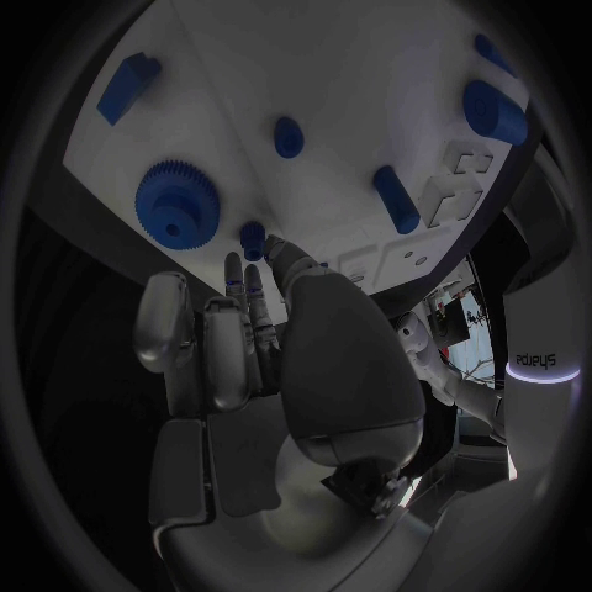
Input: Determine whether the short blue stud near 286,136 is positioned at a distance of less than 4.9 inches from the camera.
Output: Yep
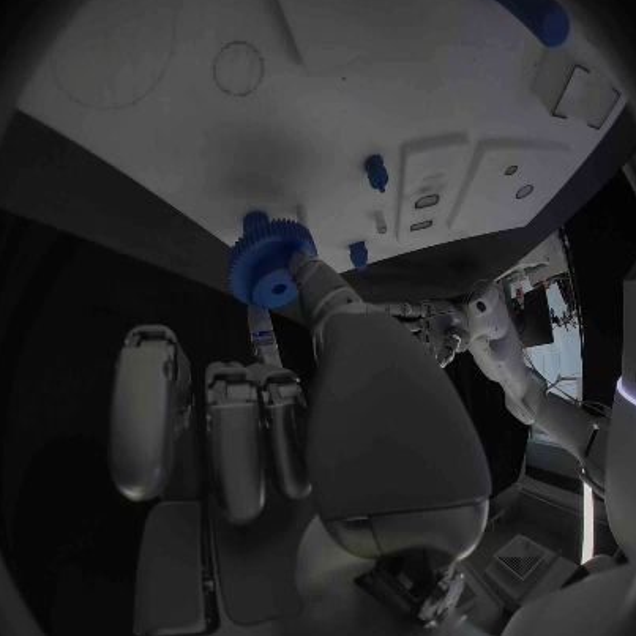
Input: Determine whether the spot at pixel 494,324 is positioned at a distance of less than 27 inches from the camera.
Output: Yep
